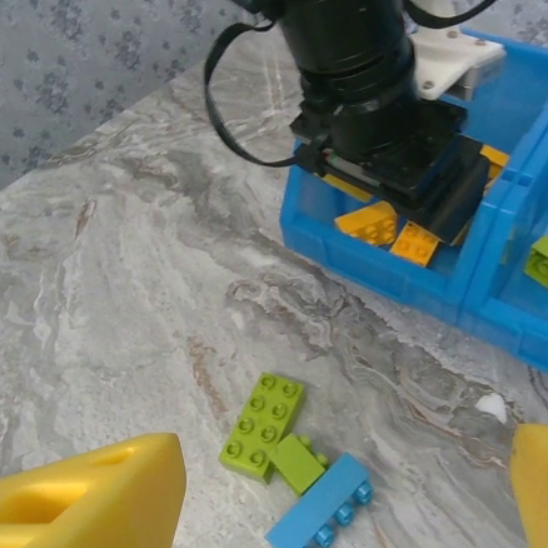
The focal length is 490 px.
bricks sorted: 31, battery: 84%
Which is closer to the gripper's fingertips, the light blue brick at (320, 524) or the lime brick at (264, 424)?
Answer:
the light blue brick
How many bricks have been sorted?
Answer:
31 bricks have been sorted.
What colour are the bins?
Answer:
Bright blue
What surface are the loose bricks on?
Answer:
They are on a grey marble-patterned surface.
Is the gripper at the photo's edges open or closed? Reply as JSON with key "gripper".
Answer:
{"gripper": "open"}
